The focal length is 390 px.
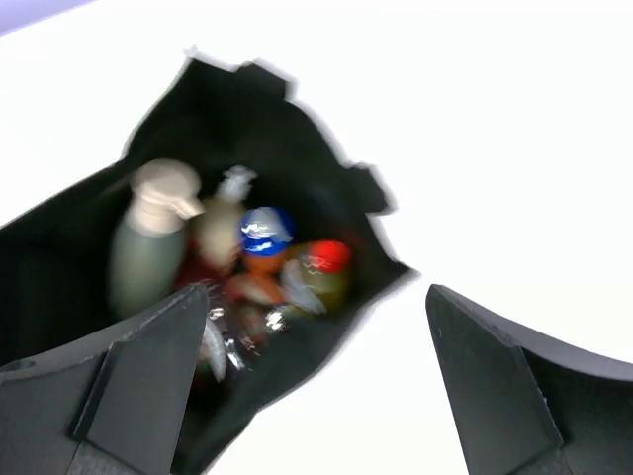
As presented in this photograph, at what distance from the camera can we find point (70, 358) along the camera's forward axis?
0.08 meters

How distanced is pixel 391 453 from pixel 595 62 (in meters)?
0.54

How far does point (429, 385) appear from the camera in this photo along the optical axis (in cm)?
52.9

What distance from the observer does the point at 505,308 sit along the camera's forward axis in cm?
57.2

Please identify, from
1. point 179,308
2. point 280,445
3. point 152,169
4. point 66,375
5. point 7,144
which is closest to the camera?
point 66,375

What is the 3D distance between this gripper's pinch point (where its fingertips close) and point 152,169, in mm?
275

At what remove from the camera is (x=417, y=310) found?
1.830 ft

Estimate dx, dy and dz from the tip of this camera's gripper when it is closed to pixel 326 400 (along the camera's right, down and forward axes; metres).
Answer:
(0.010, 0.189, 0.360)

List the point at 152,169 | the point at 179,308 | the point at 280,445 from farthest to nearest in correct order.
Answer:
the point at 280,445, the point at 152,169, the point at 179,308

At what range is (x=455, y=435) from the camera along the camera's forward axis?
0.51 metres

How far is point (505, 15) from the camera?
484 mm

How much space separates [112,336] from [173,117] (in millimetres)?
300

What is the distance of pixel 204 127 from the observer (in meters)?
0.38

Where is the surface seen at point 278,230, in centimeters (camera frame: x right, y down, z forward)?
(-4.4, -1.2, 41.0)

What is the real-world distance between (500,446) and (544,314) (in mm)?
571

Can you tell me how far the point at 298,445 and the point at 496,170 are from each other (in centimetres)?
51.6

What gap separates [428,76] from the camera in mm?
651

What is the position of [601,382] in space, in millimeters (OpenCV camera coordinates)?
(42, 21, 57)

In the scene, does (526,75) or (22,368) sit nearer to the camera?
(22,368)

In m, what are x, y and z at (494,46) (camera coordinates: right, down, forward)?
(0.234, -0.264, 0.517)

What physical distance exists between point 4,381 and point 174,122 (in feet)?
1.10

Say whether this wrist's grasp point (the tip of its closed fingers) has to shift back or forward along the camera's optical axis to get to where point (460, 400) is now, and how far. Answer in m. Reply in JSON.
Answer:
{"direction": "back", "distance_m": 0.033}

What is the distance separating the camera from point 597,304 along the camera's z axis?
1.941ft

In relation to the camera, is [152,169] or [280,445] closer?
[152,169]

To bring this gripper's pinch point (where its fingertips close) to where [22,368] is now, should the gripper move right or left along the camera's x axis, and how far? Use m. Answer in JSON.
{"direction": "left", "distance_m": 0.055}

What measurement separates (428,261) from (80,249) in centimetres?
44.6

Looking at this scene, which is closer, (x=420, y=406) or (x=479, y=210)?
(x=420, y=406)
